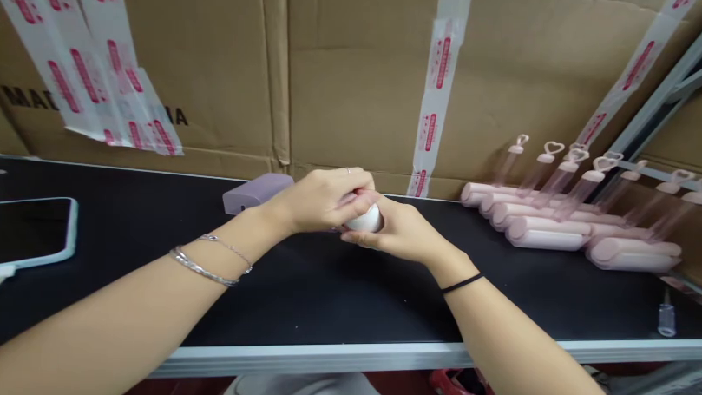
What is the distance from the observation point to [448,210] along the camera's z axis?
0.505 meters

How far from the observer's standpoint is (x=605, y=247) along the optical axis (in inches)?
13.86

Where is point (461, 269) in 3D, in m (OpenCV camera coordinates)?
(0.100, 0.086, 0.229)

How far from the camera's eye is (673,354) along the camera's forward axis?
24.6 centimetres

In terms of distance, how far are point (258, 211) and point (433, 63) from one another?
391 mm

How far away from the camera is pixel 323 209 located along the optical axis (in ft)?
0.796

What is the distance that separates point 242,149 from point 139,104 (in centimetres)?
15.0

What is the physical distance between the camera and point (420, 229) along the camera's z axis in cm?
25.8

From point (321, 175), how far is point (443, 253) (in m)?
0.145

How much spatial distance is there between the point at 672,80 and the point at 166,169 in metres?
0.867

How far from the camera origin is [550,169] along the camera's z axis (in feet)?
1.428

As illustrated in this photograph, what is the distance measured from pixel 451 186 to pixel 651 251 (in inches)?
13.50

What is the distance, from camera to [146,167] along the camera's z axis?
0.542 meters

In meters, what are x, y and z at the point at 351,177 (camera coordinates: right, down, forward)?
(0.002, -0.023, 0.255)

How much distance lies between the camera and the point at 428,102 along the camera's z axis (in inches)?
18.24

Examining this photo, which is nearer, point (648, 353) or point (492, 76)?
point (648, 353)

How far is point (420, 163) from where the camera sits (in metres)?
0.518

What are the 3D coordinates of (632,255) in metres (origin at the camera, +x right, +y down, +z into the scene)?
(0.409, 0.109, 0.332)

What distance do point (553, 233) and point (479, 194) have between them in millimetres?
162
